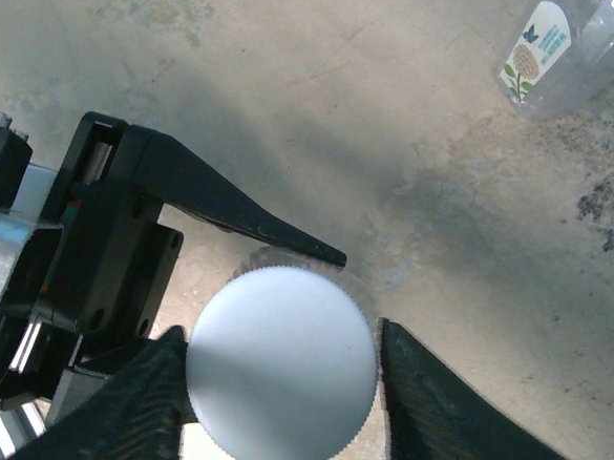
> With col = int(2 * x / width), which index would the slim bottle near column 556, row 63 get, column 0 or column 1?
Column 1
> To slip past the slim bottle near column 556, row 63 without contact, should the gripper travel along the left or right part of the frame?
Left
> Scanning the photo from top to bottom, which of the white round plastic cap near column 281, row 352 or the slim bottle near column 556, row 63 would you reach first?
The slim bottle
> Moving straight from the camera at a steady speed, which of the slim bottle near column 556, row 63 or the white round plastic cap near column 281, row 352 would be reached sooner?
The white round plastic cap
